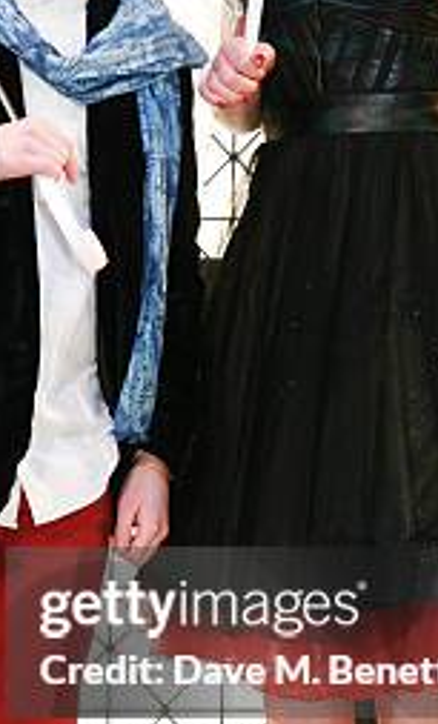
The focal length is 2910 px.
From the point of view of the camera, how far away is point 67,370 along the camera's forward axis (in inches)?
114

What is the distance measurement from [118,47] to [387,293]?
1.25 feet

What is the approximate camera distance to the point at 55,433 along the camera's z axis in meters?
2.89

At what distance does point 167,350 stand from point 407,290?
10.3 inches

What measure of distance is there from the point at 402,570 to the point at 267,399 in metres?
0.22

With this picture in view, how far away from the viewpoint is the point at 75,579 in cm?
291

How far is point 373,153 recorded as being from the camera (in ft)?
9.78

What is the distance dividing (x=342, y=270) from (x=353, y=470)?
8.1 inches

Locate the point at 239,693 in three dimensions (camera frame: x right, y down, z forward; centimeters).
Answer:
(3, 44, 389)

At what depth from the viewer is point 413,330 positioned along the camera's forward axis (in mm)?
2980

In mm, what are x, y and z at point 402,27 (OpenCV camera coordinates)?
(186, -341, 2960)

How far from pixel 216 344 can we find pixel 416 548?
30 centimetres

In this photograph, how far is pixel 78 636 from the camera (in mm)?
2958

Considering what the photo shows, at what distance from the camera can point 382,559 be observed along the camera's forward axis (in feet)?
9.73

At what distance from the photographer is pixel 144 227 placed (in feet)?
9.47

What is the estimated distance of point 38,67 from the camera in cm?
282

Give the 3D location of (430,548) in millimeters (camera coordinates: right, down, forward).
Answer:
(216, 190, 2970)

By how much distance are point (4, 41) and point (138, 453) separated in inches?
17.3
